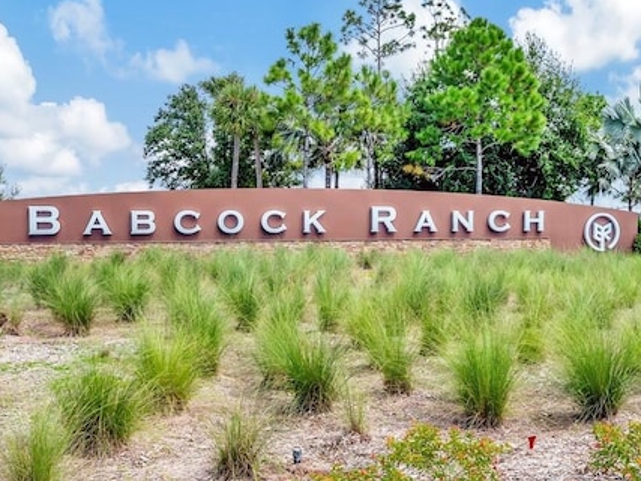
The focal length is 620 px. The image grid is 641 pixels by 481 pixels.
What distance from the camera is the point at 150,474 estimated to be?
3.15 m

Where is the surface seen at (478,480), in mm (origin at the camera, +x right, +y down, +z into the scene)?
(705, 1068, 2789)

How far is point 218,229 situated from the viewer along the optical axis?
15257 mm

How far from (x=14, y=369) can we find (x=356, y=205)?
39.2 ft

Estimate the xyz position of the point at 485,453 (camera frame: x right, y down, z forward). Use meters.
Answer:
(0.77, 0.99, 2.90)

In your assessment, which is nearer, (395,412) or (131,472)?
(131,472)

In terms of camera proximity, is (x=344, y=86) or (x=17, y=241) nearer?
(x=17, y=241)

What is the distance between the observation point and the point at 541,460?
3231 millimetres

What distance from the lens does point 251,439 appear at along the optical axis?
10.3ft

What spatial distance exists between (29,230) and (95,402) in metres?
12.2

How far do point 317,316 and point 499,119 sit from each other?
17.8 metres

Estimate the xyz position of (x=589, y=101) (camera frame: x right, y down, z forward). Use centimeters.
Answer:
(1244, -643, 2821)

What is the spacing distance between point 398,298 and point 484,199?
1184cm

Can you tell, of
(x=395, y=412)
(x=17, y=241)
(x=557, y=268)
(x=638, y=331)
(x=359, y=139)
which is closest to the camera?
(x=395, y=412)

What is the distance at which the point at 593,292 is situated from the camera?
258 inches

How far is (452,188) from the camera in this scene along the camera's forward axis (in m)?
26.0

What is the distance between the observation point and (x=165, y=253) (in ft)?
39.3

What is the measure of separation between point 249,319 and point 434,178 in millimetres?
21395

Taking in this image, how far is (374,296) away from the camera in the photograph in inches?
245

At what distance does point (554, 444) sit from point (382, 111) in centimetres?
2184

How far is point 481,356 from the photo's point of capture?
3764 millimetres

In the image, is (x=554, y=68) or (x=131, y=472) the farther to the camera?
(x=554, y=68)

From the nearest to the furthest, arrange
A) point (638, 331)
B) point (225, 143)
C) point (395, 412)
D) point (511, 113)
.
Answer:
point (395, 412)
point (638, 331)
point (511, 113)
point (225, 143)
